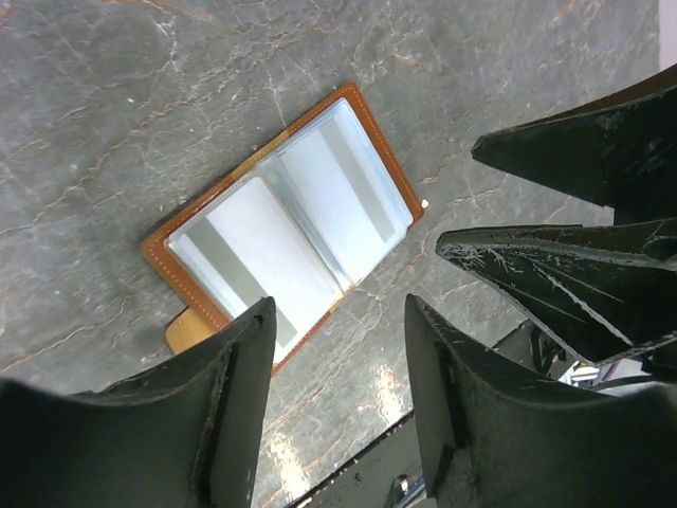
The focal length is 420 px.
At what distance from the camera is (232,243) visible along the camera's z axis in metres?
0.212

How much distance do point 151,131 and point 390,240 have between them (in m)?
0.154

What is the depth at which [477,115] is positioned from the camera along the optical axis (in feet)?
1.087

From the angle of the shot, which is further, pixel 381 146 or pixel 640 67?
pixel 640 67

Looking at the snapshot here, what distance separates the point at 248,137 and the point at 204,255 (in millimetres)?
69

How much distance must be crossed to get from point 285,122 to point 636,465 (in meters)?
0.228

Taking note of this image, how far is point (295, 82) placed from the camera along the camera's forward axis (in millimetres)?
236

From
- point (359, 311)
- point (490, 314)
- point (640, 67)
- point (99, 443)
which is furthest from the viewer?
point (640, 67)

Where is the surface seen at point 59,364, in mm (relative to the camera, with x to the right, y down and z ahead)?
(-127, 49, 183)

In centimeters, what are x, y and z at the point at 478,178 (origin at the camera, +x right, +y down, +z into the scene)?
(11.0, -6.3, 33.9)

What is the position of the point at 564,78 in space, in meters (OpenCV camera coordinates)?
(0.215, -0.173, 0.402)

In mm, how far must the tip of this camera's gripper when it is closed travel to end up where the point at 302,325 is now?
99

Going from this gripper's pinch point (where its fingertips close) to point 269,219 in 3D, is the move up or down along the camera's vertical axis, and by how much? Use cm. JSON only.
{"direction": "up", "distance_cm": 3.9}

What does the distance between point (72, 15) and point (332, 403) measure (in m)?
0.249

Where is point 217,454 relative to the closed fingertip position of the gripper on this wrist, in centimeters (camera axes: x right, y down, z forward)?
(-2.0, 1.5, -7.7)

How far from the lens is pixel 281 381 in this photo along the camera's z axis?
0.251 meters

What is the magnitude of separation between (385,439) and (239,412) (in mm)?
248

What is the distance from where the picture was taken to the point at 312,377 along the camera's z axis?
0.264 metres

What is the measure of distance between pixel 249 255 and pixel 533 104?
304 mm

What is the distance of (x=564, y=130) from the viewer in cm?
18.6

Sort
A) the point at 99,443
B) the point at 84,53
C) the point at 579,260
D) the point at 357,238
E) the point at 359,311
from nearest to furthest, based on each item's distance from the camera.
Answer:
the point at 99,443 → the point at 579,260 → the point at 84,53 → the point at 357,238 → the point at 359,311

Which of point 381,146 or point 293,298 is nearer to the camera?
point 293,298

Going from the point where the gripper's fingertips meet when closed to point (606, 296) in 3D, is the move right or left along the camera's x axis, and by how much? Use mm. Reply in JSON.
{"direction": "right", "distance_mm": 100}

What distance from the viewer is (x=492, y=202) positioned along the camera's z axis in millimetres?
353

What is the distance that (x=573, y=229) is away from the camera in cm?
14.6

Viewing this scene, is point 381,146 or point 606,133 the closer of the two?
point 606,133

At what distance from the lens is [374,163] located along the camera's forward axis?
26.3cm
